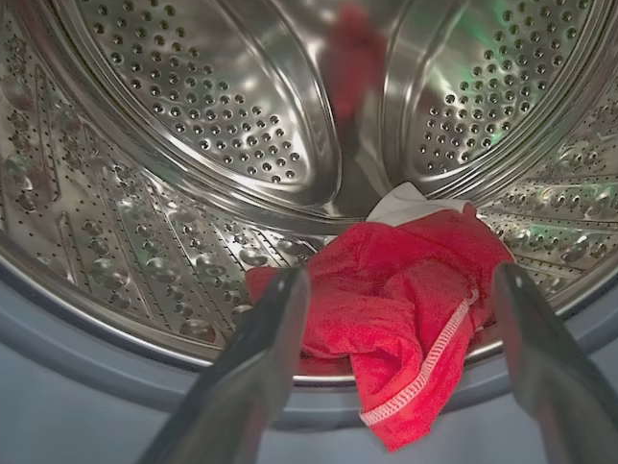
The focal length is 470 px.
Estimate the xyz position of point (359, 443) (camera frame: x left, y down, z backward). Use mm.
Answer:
(-22, 95, -206)

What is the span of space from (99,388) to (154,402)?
0.95 inches

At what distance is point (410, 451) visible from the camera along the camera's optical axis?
0.200 metres

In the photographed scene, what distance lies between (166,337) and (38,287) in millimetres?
62

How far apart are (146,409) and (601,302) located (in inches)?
7.98

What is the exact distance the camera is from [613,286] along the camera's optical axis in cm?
16.8

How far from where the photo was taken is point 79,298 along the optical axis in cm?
25.4

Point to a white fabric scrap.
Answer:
[403, 202]

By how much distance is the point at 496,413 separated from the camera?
18.9cm

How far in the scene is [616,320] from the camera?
0.528ft

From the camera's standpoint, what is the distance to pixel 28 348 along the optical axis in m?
0.220

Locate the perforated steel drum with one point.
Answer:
(169,59)

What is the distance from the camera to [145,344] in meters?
0.250

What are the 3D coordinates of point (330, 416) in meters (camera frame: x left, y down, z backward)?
(-0.010, 0.084, -0.211)

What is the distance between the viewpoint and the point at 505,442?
0.180 m
